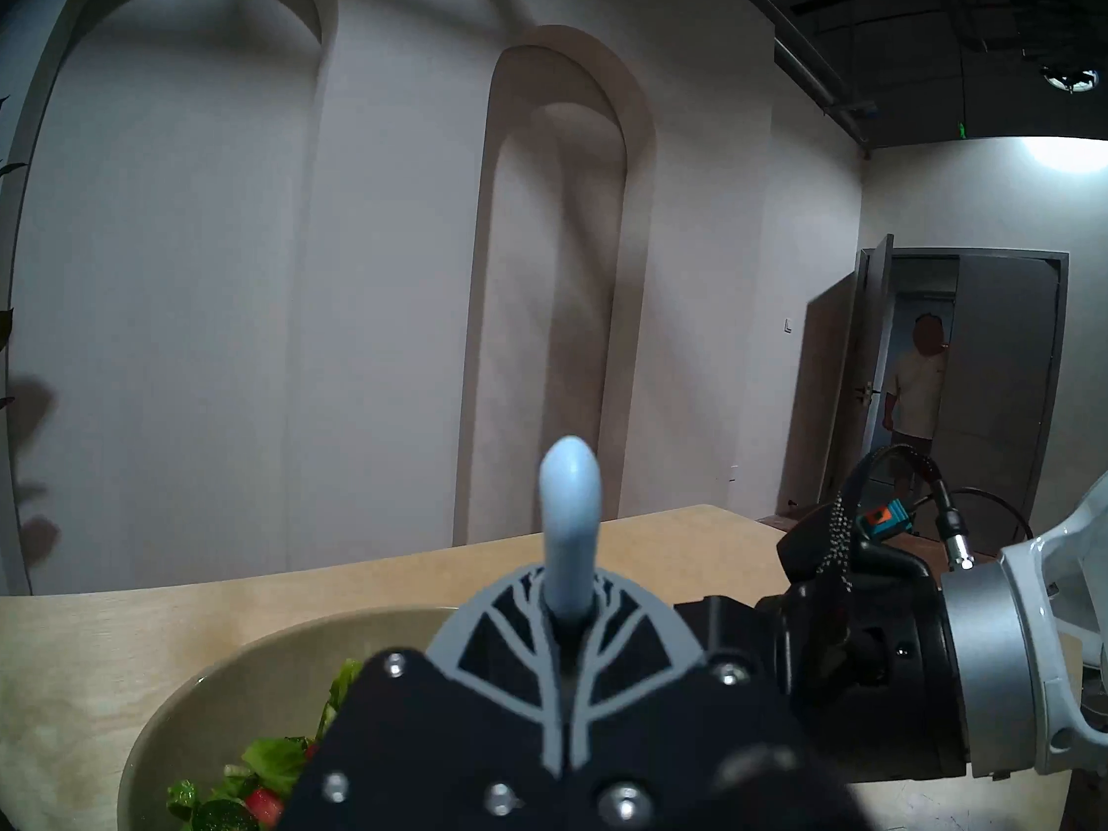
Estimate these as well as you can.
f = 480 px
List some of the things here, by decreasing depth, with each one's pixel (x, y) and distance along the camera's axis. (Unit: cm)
1. gray door: [860, 395], 369.0 cm
2. gray door: [987, 436], 303.5 cm
3. green lettuce: [277, 763], 16.4 cm
4. green lettuce: [237, 787], 15.1 cm
5. red tomato piece: [268, 808], 14.3 cm
6. green lettuce: [182, 799], 13.0 cm

